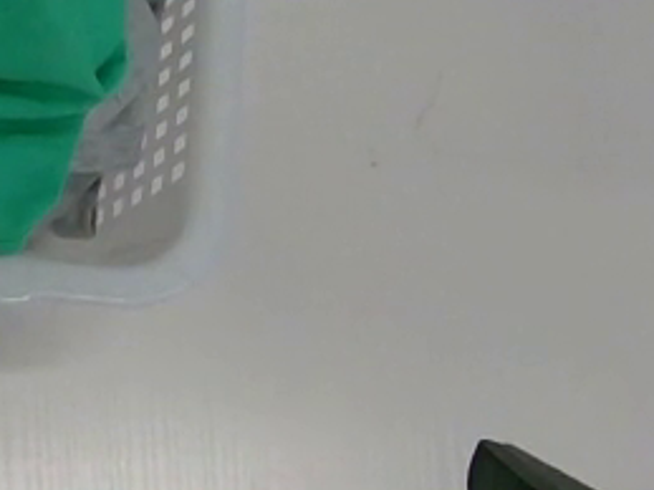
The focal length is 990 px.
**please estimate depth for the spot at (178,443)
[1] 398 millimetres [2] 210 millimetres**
[1] 398 millimetres

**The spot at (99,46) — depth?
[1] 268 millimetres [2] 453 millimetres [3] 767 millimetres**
[1] 268 millimetres

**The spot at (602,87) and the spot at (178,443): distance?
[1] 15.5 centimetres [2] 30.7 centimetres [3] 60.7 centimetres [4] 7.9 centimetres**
[2] 30.7 centimetres

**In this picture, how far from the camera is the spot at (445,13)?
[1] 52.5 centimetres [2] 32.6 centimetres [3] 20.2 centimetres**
[1] 52.5 centimetres

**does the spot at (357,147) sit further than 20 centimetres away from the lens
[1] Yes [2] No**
[1] Yes

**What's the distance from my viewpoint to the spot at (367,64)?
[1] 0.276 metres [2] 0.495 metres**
[2] 0.495 metres

